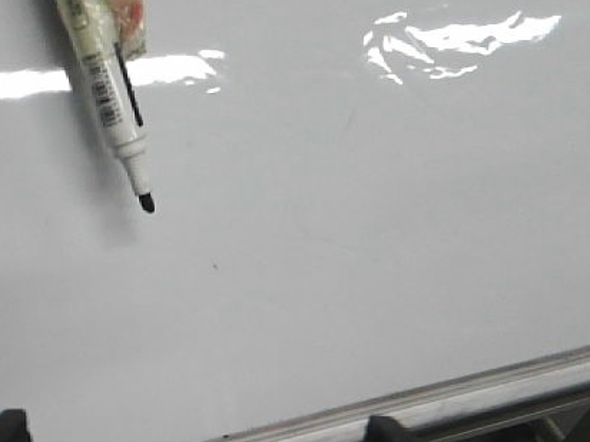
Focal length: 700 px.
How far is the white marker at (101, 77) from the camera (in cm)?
22.8
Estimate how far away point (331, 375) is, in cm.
31.5
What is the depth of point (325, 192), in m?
0.296
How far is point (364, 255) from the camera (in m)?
0.308
